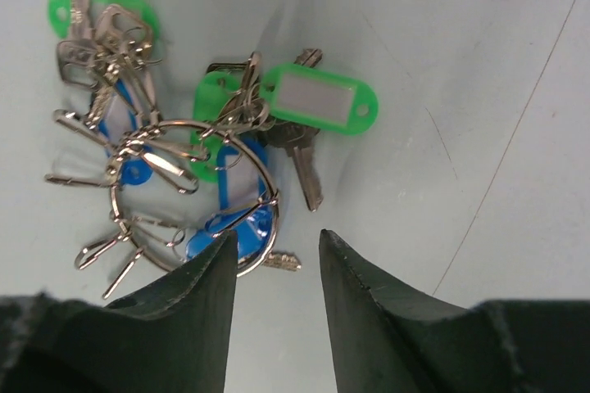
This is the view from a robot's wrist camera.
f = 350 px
What's the overall length of the green tag at 316,98?
Answer: 4.9cm
Jaw opening for the green tag at 316,98?
Answer: 2.2cm
Could you estimate how far the green tag at 316,98 is from the camera?
Answer: 14.2cm
